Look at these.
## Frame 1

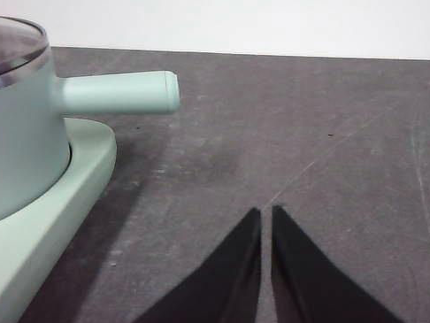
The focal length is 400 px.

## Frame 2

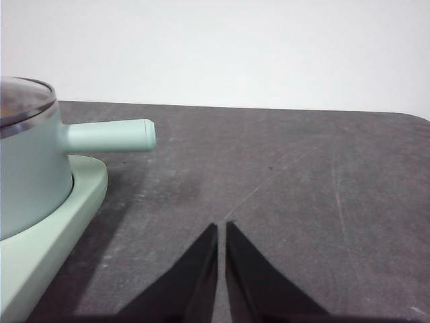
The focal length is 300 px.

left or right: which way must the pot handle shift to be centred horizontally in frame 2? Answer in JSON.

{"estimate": "right"}

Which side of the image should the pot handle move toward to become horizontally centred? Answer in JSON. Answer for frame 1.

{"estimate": "right"}

